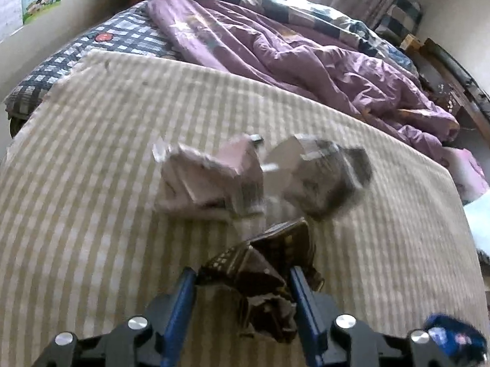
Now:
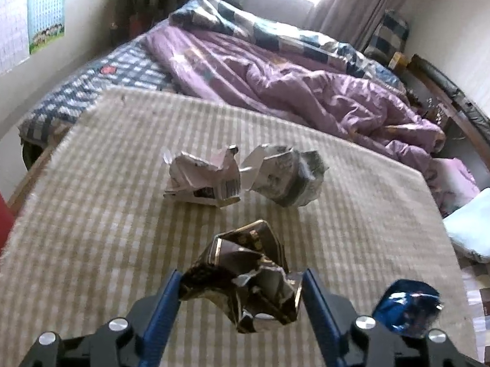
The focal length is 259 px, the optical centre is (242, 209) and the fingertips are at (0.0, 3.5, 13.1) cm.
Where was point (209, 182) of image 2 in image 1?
[220, 190]
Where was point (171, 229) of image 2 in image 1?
[165, 258]
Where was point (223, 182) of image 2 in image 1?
[239, 187]
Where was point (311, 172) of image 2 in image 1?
[357, 178]
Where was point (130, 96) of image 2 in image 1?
[116, 62]
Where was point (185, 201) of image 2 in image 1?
[185, 217]
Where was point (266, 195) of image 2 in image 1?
[297, 205]
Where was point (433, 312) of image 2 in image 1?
[474, 356]
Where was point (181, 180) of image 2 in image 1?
[178, 189]
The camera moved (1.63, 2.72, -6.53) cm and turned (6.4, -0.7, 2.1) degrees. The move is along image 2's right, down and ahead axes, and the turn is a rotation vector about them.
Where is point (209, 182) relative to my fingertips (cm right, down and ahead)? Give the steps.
Same point in image 1: (220, 190)
Lens distortion: small
Without the rotation = (220, 190) rotated by (-6.4, 0.7, -2.1) degrees = (223, 220)
Shift in y = 220 - 182 = 38 px
Pixels from centre = 220 - 209 = 11 px
Depth = (focal length * move down - pixels from centre * move ahead) / shift = (259 * 2.72 - 11 * (-6.53)) / 38 = (704.48 - (-71.83)) / 38 = 776.31 / 38 = 20.4 cm
Right of the camera = (x - centre x) * depth / focal length = (209 - 242) * 20.4 / 259 = -2.6 cm
Down from the camera = (y - centre y) * depth / focal length = (182 - 209) * 20.4 / 259 = -2.1 cm
From the fingertips = (right, down, depth) - fingertips = (-2.6, -2.1, 20.4) - (0.0, 3.5, 13.1) = (-2.6, -5.6, 7.3) cm
Is that point where the fingertips would close? no
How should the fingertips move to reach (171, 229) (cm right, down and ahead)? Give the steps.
Same point in image 1: (165, 258)
Lens distortion: small
Without the rotation = (165, 258) rotated by (-6.4, 0.7, -2.1) degrees = (169, 291)
Shift in y = 291 - 229 = 62 px
Pixels from centre = 291 - 209 = 82 px
Depth = (focal length * move down - pixels from centre * move ahead) / shift = (259 * 2.72 - 82 * (-6.53)) / 62 = (704.48 - (-535.46)) / 62 = 1239.94 / 62 = 20.0 cm
Right of the camera: about -5.7 cm
Down from the camera: about 1.7 cm
From the fingertips = (right, down, depth) - fingertips = (-5.7, 1.7, 20.0) - (0.0, 3.5, 13.1) = (-5.7, -1.8, 6.9) cm
Is that point where the fingertips would close? no
